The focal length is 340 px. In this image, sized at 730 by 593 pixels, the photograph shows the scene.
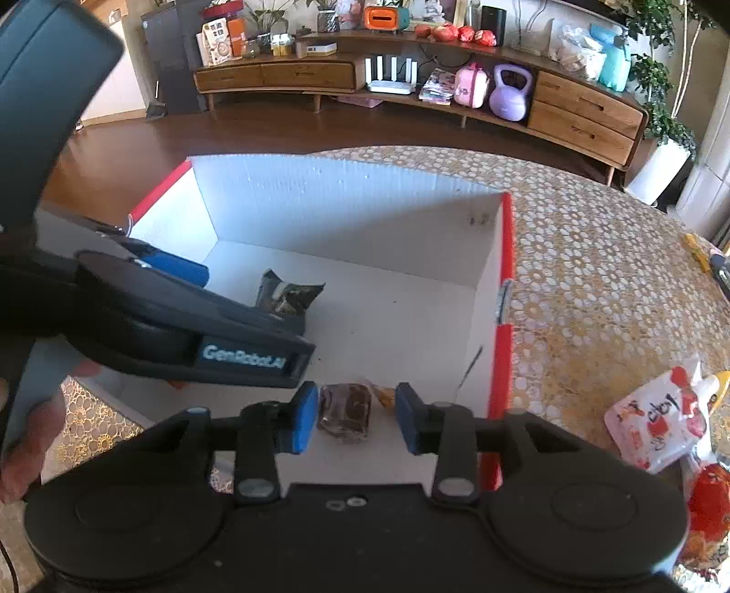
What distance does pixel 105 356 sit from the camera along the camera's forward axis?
70 millimetres

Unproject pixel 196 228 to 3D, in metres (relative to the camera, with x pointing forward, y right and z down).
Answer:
(0.306, -0.161, -0.082)

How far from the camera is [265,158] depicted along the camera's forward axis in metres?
0.251

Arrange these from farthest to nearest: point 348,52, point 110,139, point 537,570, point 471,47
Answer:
point 110,139 > point 348,52 > point 471,47 > point 537,570

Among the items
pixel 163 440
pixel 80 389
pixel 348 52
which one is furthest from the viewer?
pixel 348 52

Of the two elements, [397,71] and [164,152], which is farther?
[164,152]

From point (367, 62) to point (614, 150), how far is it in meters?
1.243

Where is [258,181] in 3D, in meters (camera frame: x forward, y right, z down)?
(0.272, -0.087, -0.112)

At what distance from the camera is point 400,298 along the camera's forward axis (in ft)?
0.958

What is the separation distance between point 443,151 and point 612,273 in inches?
11.27

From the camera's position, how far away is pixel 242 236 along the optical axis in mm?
334

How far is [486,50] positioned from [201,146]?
150.5 centimetres

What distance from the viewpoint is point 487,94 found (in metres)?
1.256

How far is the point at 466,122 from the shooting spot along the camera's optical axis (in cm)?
150.3

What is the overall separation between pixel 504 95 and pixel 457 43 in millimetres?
320

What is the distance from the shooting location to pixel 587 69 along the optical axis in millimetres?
879

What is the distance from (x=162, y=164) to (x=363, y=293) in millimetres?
1801

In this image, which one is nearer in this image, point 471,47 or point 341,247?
point 341,247

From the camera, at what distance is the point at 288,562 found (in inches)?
1.54

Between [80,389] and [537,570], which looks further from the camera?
[80,389]

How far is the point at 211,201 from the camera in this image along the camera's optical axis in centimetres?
30.3

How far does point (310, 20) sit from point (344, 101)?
57.8 cm

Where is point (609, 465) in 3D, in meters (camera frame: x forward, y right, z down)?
(0.053, 0.054, 0.034)
